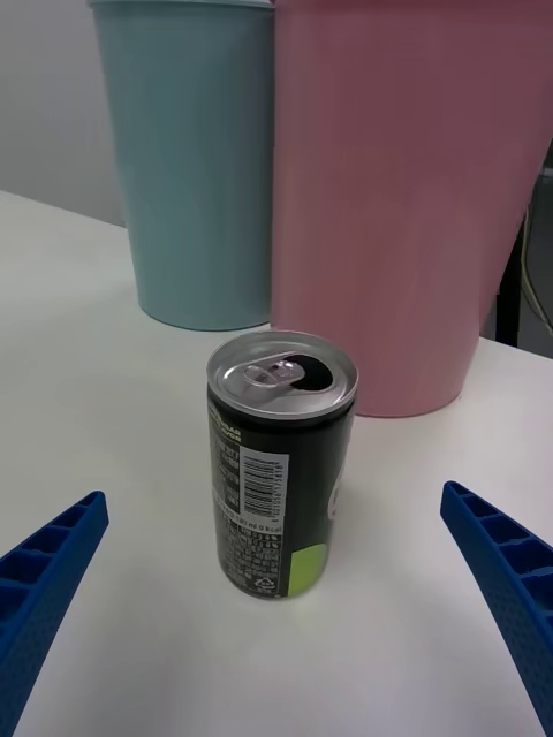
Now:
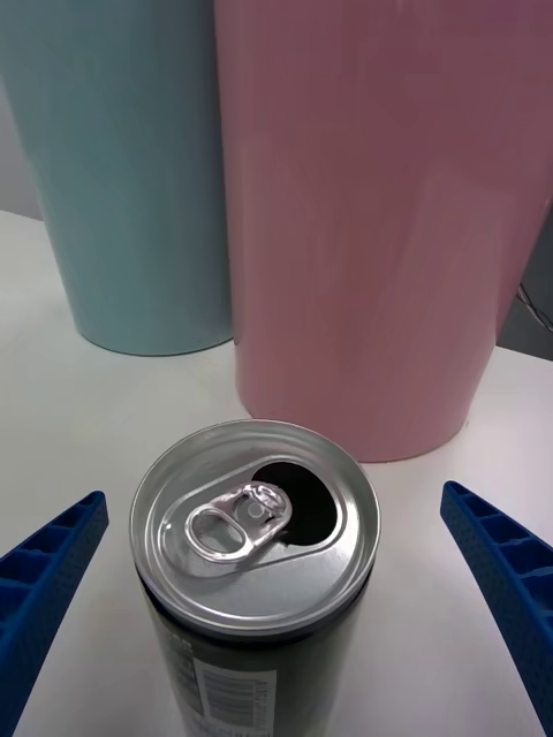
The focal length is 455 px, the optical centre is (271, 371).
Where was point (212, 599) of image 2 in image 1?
[254, 405]
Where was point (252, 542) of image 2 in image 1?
[280, 383]
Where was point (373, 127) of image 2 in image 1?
[382, 149]
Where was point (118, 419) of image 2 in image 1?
[174, 373]
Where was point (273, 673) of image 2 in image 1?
[287, 457]
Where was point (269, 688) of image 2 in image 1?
[283, 472]
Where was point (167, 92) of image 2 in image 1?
[236, 120]
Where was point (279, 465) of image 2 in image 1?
[299, 356]
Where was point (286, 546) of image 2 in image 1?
[300, 390]
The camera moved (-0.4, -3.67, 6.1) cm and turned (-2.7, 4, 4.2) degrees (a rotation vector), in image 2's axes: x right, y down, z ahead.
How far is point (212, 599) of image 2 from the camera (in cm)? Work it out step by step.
Same point in image 1: (254, 405)
Lens distortion: small
Corrected for the turn = (254, 405) rotated by (2.7, -4, -4.2) degrees = (224, 386)
Parallax in y = 386 − 599 = -213 px
Pixels from centre = 386 − 371 = 15 px
Depth = (focal length × move down − pixels from centre × move ahead) / parallax = (455 × (-3.67) − 15 × 6.1) / (-213) = (-1669.85 − 91.5) / (-213) = -1761.35 / (-213) = 8.3 cm
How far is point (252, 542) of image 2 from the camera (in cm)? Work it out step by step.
Same point in image 1: (280, 383)
Lens distortion: small
Corrected for the turn = (280, 383) rotated by (2.7, -4, -4.2) degrees = (248, 362)
Parallax in y = 362 − 542 = -180 px
Pixels from centre = 362 − 371 = -9 px
Depth = (focal length × move down − pixels from centre × move ahead) / parallax = (455 × (-3.67) − (-9) × 6.1) / (-180) = (-1669.85 − (-54.9)) / (-180) = -1614.95 / (-180) = 9.0 cm
